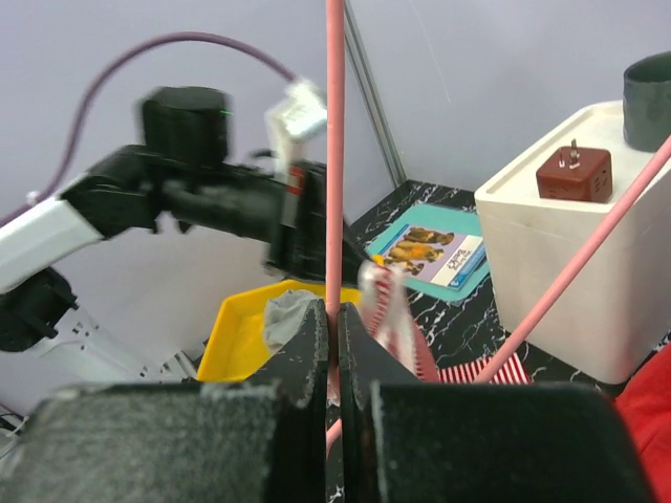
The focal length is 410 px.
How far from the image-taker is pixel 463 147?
37.12 inches

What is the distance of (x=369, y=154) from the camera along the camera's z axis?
43.56 inches

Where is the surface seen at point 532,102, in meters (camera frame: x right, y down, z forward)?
(0.354, -0.283, 0.748)

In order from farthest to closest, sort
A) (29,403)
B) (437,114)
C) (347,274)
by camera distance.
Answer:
(437,114)
(29,403)
(347,274)

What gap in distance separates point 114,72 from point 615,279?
825mm

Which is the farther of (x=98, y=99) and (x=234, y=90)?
(x=234, y=90)

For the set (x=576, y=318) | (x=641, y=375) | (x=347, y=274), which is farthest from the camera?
(x=576, y=318)

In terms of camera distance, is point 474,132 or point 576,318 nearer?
point 576,318

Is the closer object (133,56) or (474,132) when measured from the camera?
(133,56)

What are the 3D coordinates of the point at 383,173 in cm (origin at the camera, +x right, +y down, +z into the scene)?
(12.2, -23.2, 115.4)

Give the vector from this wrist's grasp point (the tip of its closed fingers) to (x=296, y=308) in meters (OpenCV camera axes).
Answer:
(-0.080, 0.079, 0.623)

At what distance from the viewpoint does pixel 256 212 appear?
0.353 metres

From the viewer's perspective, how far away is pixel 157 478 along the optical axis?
0.030 m

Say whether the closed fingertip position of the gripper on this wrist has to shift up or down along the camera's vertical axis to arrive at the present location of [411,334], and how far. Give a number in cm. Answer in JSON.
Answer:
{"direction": "down", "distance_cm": 5.4}

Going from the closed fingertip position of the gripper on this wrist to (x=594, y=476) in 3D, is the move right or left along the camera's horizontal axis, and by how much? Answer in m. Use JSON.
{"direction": "right", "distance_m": 0.020}

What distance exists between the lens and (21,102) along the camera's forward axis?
2.140 feet

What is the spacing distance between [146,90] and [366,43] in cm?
50.6

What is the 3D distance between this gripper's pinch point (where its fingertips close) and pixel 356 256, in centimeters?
21.7

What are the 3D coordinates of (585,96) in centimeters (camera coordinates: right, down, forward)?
(40.8, -26.4, 67.3)

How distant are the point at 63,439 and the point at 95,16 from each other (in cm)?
86.0

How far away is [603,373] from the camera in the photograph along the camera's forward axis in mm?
534

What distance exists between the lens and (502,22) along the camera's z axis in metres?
0.697

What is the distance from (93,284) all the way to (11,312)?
1.169 feet

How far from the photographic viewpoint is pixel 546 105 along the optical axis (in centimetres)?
73.1

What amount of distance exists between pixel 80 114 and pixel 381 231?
0.663m

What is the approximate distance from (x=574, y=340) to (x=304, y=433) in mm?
594

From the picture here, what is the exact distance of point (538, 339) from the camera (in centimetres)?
60.4
